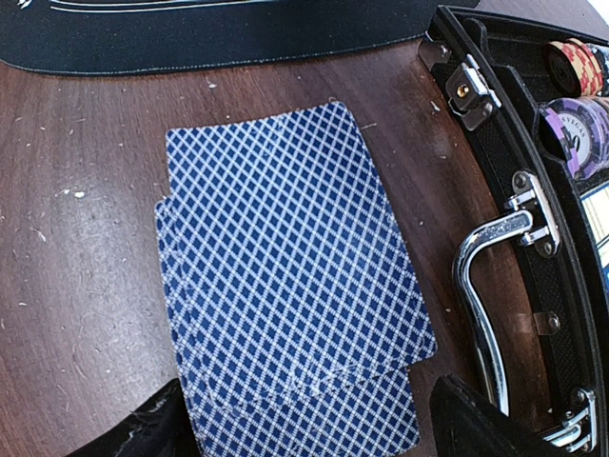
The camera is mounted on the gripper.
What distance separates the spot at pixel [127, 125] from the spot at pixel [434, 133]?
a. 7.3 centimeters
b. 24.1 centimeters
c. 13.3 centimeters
c.
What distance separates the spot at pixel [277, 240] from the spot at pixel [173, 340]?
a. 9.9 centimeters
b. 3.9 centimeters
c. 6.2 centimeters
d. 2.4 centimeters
b.
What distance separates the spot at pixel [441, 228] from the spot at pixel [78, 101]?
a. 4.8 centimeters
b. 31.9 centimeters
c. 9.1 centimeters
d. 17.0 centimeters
d.
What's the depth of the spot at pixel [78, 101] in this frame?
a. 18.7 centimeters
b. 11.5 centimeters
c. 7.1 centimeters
b.
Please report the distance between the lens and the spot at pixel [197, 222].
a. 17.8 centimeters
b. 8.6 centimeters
b.
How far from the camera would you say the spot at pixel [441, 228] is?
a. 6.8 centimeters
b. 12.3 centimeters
b.
